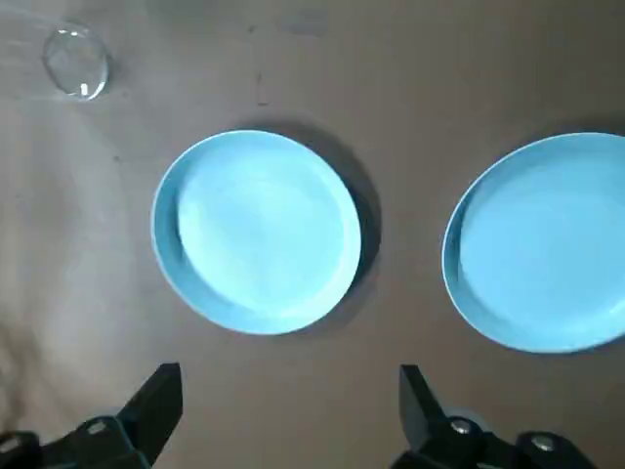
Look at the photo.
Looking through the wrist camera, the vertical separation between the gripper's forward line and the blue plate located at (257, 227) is 4.1 cm up.
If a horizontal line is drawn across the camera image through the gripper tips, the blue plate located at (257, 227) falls above it.
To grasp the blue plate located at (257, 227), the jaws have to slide left.
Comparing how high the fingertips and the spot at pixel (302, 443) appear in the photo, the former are higher.
